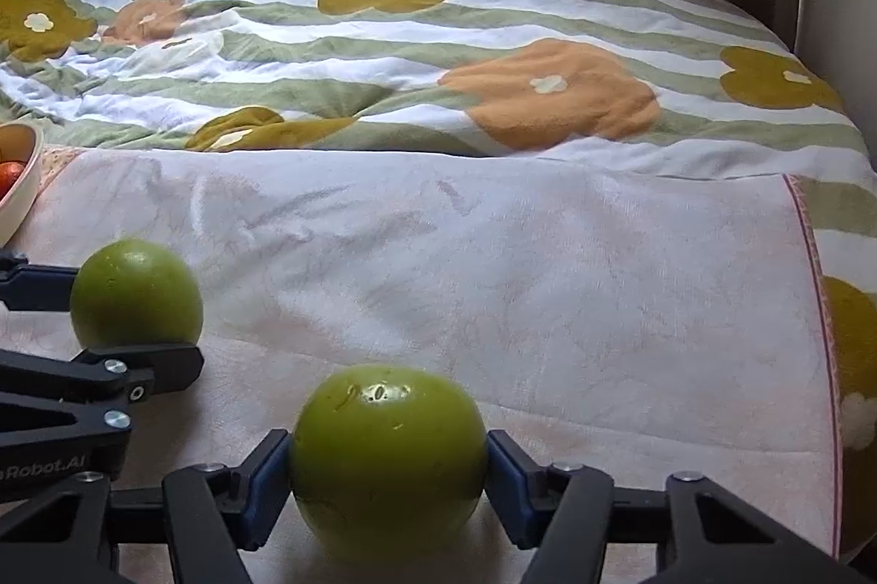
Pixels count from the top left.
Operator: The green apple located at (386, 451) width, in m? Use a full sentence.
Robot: For the green apple located at (386, 451), the width is 0.045 meters.
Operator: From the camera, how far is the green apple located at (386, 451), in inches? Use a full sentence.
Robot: The green apple located at (386, 451) lies at roughly 4.6 inches from the camera.
